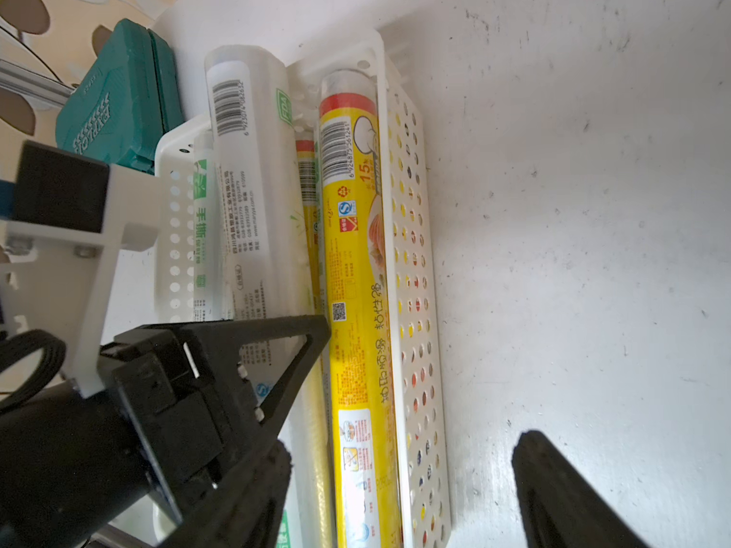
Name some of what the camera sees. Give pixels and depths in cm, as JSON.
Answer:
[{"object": "white plastic wrap roll", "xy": [251, 190], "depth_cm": 19.8}, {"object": "yellow roll", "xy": [355, 289], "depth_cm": 20.7}]

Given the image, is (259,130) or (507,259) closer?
(259,130)

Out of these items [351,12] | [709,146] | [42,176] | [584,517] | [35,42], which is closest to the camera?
[584,517]

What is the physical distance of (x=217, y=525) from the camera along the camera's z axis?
7.2cm

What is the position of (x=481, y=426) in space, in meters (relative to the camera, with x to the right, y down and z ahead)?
(0.085, 0.103, 0.228)

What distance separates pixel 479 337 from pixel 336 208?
134 mm

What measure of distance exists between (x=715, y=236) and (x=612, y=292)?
2.24 inches

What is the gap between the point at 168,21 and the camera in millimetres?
497

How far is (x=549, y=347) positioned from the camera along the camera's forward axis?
20.6 cm

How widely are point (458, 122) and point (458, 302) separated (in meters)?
0.130

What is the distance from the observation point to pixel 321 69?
0.224 meters

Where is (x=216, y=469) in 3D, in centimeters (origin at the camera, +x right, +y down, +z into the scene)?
(-6.3, 7.8, 14.3)

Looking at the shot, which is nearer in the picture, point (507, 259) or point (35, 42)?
point (507, 259)

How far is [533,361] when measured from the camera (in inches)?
8.32

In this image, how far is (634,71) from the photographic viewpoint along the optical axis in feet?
0.615

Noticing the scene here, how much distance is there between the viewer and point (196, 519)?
2.81 inches

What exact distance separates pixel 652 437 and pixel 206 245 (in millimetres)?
338

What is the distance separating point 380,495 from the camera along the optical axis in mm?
196
